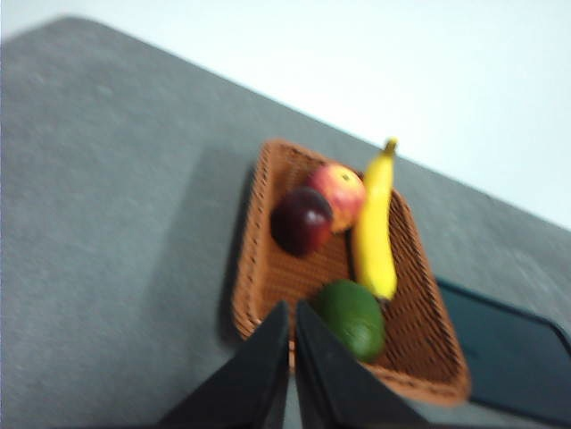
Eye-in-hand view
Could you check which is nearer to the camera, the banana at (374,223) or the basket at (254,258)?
basket

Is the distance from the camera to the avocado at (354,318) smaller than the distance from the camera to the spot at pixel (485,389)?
yes

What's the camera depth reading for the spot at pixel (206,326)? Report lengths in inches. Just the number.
12.6

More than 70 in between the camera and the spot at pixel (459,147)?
no

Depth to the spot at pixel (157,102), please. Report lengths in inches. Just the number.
21.3

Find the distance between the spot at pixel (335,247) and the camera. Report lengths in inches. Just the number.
17.9

